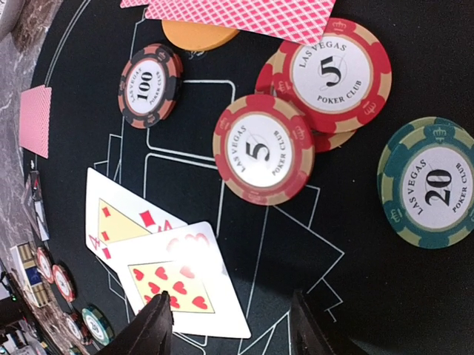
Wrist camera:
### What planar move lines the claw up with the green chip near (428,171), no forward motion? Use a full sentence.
To face the green chip near (428,171) head-on, the hand should translate 2.4 inches right and 2.5 inches up.

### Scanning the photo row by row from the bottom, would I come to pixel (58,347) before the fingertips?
Yes.

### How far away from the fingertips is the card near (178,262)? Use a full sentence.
The gap from the gripper tips to the card near (178,262) is around 1.5 inches.

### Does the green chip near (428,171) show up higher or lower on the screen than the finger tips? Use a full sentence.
In the picture, the green chip near (428,171) appears higher than the finger tips.

